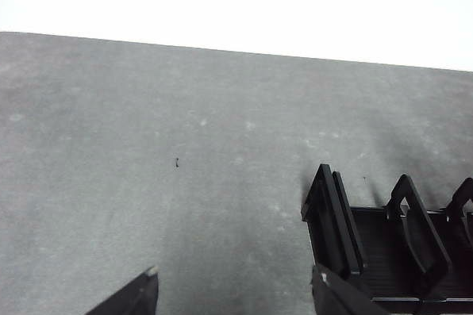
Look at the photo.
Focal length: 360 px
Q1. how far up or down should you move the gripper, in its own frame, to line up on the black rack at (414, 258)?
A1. 110 millimeters down

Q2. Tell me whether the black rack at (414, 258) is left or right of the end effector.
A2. Right

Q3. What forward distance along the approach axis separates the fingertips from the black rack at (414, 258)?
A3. Around 196 millimeters

